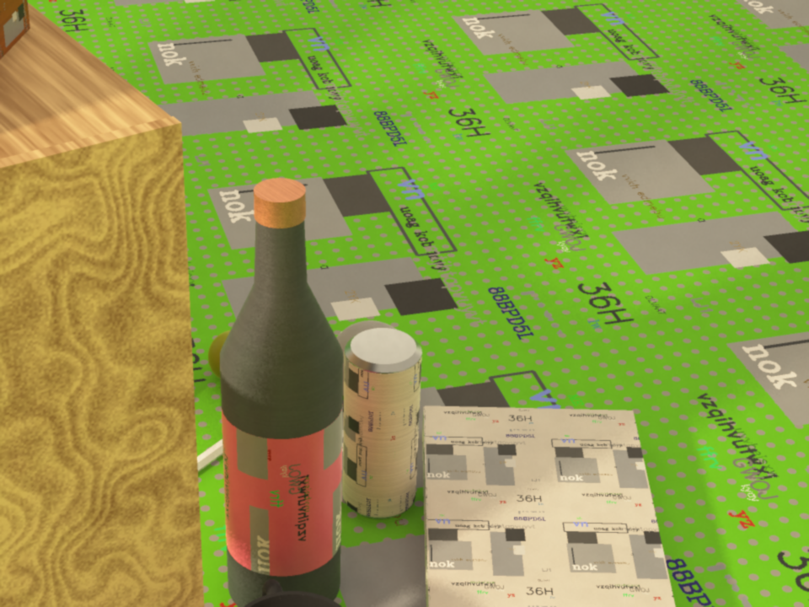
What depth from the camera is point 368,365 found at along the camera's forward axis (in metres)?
1.067

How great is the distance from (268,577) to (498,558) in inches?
6.14

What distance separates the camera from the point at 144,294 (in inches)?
31.77

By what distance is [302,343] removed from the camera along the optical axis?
94.6 centimetres

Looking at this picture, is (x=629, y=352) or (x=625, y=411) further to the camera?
(x=629, y=352)

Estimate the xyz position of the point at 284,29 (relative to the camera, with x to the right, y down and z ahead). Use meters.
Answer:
(-0.144, -0.327, 1.899)

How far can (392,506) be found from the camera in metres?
1.128

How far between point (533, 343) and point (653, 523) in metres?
0.272

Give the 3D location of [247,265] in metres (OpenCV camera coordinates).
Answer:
(-0.142, -0.034, 1.430)

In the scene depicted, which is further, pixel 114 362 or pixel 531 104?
pixel 531 104

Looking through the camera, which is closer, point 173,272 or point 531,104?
point 173,272

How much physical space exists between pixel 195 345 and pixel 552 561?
398 mm

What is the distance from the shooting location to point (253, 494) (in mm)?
993

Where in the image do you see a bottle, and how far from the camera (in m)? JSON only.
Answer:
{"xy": [281, 416], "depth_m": 0.956}

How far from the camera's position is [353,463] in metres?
1.115

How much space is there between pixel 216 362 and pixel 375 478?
0.204 m

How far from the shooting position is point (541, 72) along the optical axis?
1.817 meters

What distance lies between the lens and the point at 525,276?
56.32 inches
